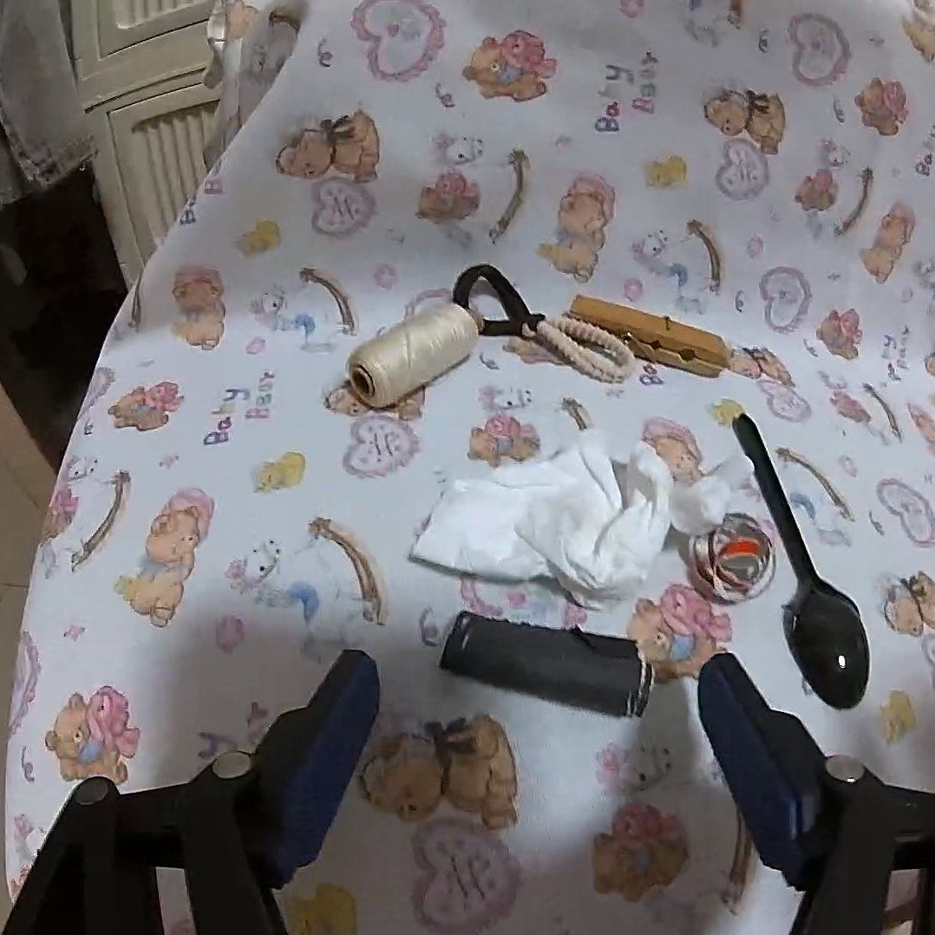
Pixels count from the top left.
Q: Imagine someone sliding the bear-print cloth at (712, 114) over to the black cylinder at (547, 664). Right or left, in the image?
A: Left
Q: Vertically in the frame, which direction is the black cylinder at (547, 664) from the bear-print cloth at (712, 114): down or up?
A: Down
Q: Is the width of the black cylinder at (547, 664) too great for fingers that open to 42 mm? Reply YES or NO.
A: NO
